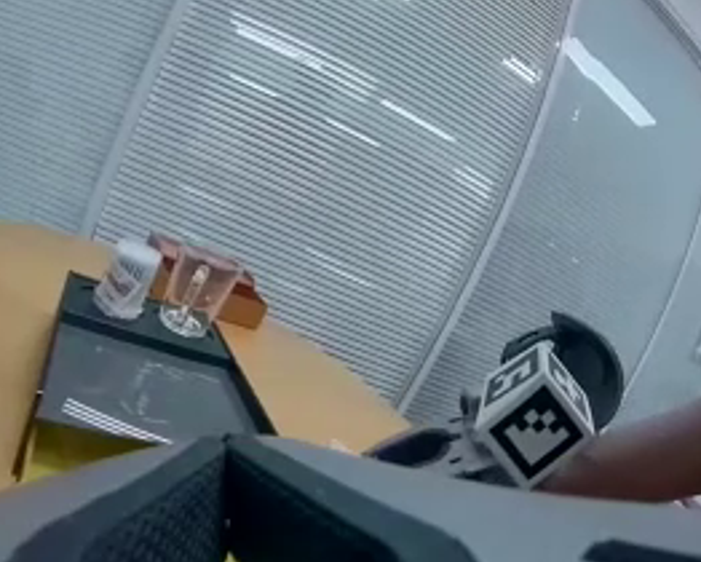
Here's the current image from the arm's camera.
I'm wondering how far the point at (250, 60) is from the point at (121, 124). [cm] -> 37.6 cm
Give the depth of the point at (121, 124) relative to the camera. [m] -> 0.849 m
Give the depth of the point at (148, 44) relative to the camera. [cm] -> 81.8 cm
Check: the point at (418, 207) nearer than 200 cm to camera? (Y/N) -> Y
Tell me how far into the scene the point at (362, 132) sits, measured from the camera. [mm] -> 1069 mm
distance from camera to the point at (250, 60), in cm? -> 91.7 cm
